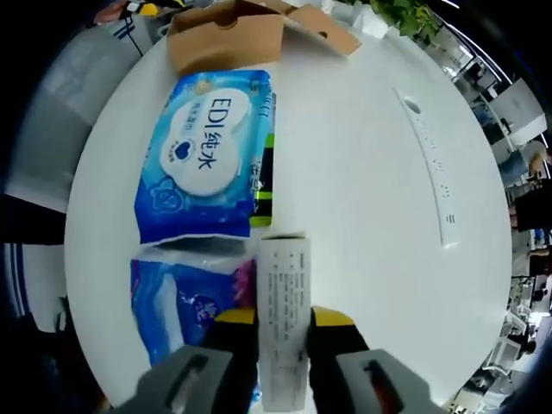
Operator: quick q: the spot at pixel (234, 234) farther from cam than the spot at pixel (222, 298)? (yes/no)
Robot: Yes.
Operator: quick q: the spot at pixel (359, 193) farther from cam than the spot at pixel (182, 167)? (yes/no)
Robot: Yes.
Operator: quick q: the spot at pixel (329, 295) farther from cam than the spot at pixel (339, 77)? (yes/no)
Robot: No.
